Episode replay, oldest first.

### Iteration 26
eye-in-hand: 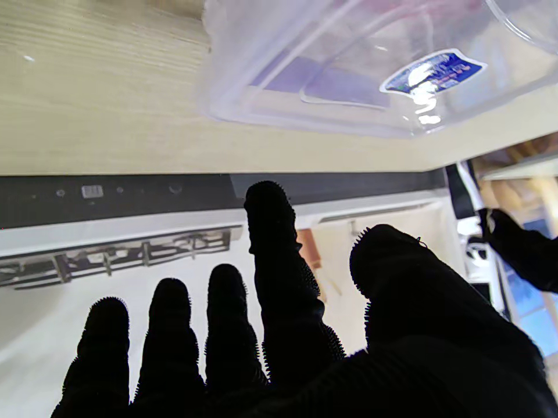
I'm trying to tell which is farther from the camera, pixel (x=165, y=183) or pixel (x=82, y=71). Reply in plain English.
I think pixel (x=165, y=183).

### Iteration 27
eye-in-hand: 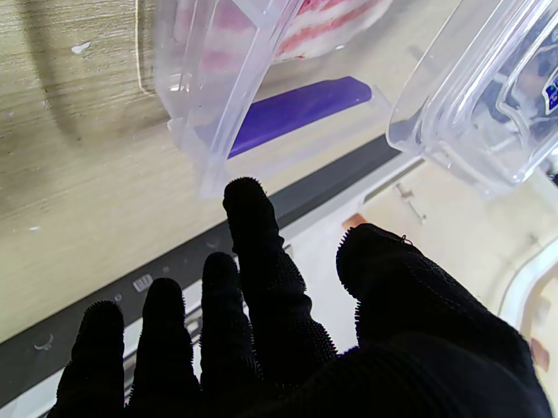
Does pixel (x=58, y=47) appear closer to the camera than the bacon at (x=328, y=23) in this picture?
Yes
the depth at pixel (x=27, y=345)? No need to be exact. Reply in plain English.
Somewhere near 356 mm.
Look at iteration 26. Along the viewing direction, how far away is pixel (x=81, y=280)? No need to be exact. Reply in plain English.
I'd estimate 372 mm.
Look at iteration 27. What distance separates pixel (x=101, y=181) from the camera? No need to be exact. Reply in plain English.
The depth is 208 mm.
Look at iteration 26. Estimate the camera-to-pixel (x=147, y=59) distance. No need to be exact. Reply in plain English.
The camera is 211 mm from pixel (x=147, y=59).
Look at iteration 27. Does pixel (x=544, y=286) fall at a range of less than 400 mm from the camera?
No
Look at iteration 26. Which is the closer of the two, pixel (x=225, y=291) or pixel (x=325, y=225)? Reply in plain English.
Closer: pixel (x=225, y=291)
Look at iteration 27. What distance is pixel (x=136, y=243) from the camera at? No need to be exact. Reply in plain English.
It's about 351 mm away.
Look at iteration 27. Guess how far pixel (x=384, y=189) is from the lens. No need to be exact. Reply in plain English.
Maybe 709 mm.
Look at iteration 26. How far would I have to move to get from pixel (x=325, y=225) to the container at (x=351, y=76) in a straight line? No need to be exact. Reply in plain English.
Around 573 mm, point to point.
